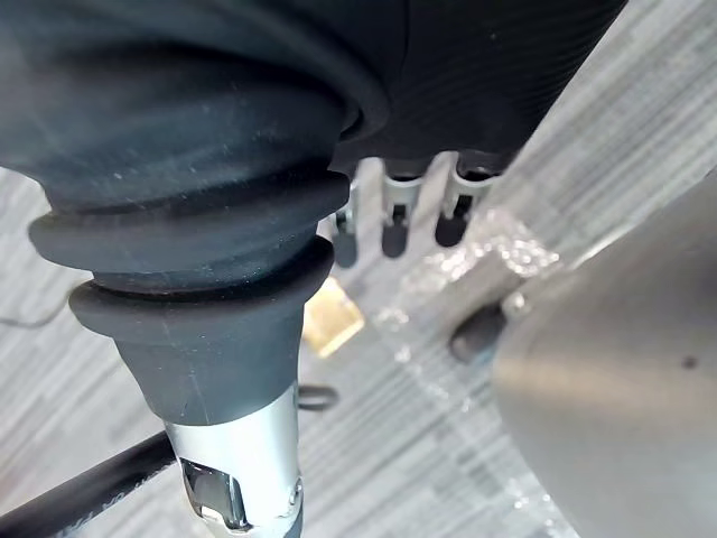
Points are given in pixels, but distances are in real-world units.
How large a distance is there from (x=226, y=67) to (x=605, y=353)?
0.192 meters

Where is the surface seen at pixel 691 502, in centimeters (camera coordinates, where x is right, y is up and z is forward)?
(12.8, -8.2, 12.2)

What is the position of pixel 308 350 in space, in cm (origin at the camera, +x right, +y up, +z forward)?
(-7.7, -12.5, 62.7)

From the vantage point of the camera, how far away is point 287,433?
3.06 inches

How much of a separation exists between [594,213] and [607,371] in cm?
47.8

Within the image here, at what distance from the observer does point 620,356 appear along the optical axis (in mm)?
153

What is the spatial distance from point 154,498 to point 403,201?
82.3 centimetres

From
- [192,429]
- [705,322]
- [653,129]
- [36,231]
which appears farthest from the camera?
[653,129]

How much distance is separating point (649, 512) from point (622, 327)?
7.9 cm

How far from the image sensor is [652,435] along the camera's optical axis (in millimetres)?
134

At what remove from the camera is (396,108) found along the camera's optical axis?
63mm

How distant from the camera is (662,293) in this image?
5.88 inches

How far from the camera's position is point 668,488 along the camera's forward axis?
0.129 m

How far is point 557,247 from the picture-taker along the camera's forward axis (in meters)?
0.536

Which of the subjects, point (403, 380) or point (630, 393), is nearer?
point (630, 393)

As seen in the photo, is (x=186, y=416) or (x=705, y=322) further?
(x=705, y=322)

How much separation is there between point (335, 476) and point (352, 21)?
684 millimetres

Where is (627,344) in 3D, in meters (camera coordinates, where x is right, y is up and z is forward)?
(0.126, -0.028, 0.152)

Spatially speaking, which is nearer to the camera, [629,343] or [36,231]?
[36,231]

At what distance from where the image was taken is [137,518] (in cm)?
69.1

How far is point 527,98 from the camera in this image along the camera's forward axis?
0.218 feet

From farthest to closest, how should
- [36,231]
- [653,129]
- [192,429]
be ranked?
1. [653,129]
2. [192,429]
3. [36,231]

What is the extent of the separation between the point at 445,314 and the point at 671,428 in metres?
0.447
